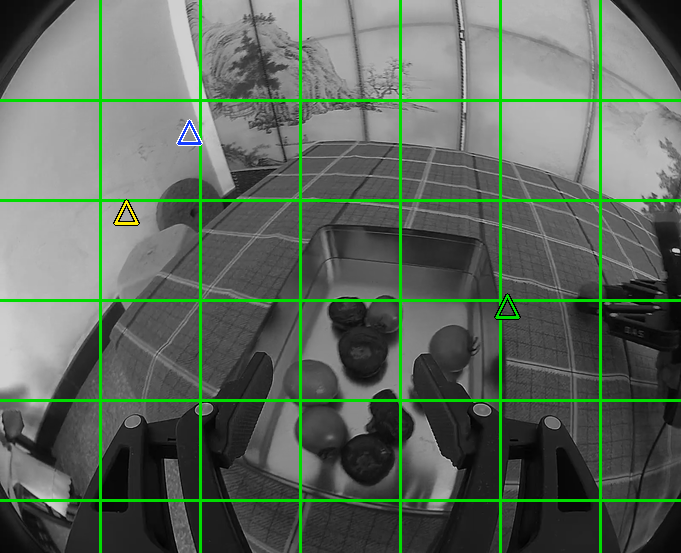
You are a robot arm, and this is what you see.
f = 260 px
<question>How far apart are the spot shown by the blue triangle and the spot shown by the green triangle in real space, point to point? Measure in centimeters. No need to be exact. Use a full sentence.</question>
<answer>Between the spot shown by the blue triangle and the spot shown by the green triangle, the distance is 182 centimeters.</answer>
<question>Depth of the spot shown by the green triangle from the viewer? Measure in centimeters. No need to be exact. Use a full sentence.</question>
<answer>The picture puts the spot shown by the green triangle at a depth of 23 centimeters.</answer>
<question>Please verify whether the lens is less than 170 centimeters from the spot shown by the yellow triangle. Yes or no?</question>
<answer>Yes.</answer>
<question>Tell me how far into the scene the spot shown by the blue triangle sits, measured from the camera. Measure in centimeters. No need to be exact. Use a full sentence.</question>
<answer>The range from the camera to the spot shown by the blue triangle is 124 centimeters.</answer>
